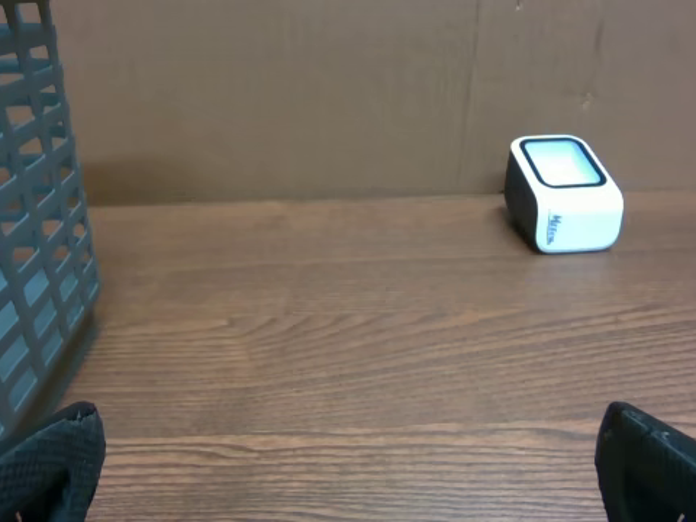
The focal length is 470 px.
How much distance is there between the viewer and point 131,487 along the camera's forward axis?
26.5cm

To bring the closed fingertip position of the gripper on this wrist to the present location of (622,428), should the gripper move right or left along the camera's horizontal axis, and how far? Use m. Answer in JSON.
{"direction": "right", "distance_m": 0.049}

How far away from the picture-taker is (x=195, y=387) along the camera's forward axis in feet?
1.09

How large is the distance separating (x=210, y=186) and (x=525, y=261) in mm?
397

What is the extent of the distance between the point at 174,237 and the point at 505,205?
1.323 feet

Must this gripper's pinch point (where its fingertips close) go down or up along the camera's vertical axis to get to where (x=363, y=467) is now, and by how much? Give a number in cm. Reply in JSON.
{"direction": "down", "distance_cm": 8.7}

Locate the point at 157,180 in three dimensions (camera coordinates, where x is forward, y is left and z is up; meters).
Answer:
(0.611, 0.249, 0.105)

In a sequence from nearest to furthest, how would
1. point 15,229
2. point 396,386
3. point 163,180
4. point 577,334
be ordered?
point 15,229
point 396,386
point 577,334
point 163,180

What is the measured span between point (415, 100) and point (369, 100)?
0.06 m

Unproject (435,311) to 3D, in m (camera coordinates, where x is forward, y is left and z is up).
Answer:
(0.407, -0.075, -0.043)

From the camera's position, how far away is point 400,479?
0.27 m

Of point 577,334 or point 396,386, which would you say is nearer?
point 396,386

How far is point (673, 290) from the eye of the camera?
1.403ft

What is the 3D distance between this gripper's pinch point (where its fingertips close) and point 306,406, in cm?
23.2

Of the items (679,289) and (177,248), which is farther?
(177,248)

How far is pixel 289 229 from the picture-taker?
0.55 m

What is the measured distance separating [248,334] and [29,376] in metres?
0.15

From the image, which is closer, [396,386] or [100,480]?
[100,480]

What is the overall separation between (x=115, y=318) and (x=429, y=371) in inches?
10.62

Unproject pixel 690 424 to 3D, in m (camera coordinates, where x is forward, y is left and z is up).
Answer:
(0.299, -0.219, -0.104)

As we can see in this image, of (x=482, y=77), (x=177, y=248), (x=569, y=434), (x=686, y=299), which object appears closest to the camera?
(x=569, y=434)

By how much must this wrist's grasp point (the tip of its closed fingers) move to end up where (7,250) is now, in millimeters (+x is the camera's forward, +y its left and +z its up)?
(148, 177, 40)

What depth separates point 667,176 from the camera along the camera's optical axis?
2.042 ft

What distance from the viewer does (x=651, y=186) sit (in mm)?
629

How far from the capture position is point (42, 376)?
11.22 inches

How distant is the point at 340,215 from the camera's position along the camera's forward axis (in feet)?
1.88

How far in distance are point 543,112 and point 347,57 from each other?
248mm
